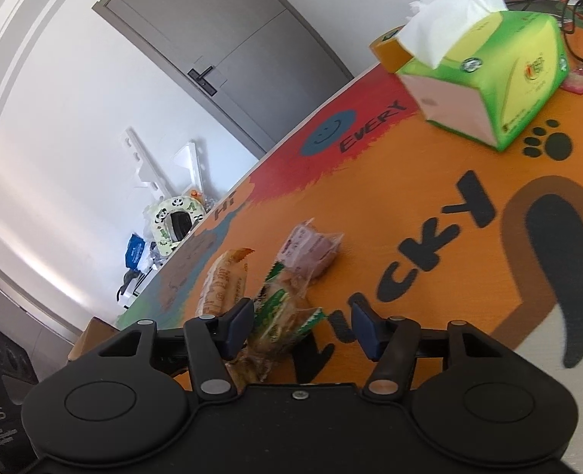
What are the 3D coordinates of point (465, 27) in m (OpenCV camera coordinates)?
(0.125, -0.153, 0.136)

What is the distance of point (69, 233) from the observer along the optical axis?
1.795 m

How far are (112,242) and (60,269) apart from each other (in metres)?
0.709

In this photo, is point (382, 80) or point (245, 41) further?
point (245, 41)

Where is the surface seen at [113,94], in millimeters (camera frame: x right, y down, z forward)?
(-1156, -912, 1413)

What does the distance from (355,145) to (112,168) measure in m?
1.920

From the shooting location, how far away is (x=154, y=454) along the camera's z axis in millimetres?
35

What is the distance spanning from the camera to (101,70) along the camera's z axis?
1.302m

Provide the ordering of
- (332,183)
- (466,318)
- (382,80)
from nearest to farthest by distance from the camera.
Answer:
(466,318) → (332,183) → (382,80)

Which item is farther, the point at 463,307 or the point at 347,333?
the point at 347,333

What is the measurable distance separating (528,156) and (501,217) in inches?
2.10

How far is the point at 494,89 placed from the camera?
0.120m

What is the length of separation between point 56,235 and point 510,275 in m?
2.638

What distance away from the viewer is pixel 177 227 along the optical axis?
5.517 feet

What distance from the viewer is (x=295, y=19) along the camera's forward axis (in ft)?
4.645

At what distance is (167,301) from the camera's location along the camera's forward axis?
16.27 inches

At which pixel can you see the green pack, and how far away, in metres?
(281, 317), 0.155 metres

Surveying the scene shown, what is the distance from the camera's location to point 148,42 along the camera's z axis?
1.307 meters
